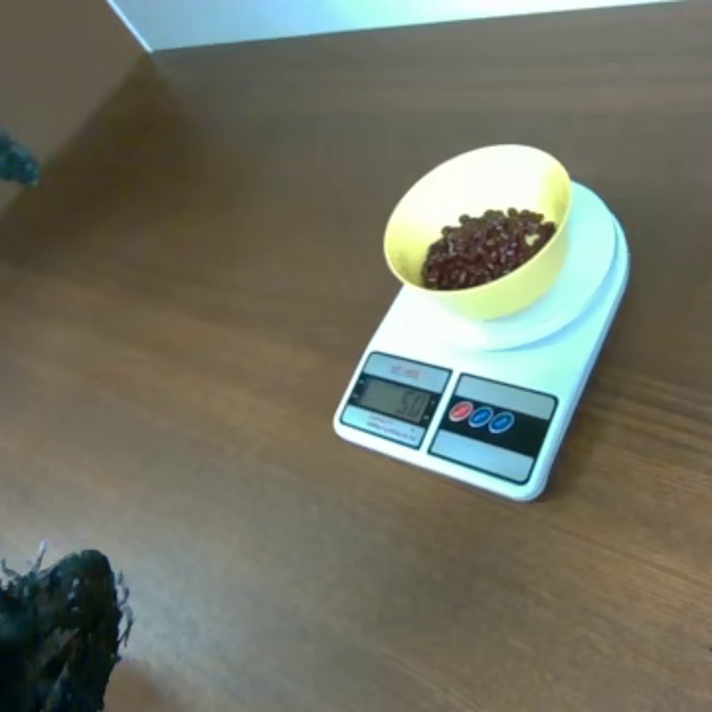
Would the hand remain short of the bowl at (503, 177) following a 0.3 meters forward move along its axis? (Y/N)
Y.
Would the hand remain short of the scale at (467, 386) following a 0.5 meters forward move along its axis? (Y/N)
N.
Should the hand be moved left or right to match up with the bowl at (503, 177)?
Right.
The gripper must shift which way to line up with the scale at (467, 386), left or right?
Right.
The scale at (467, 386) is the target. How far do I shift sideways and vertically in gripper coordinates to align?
Right by 0.022 meters, down by 0.114 meters.
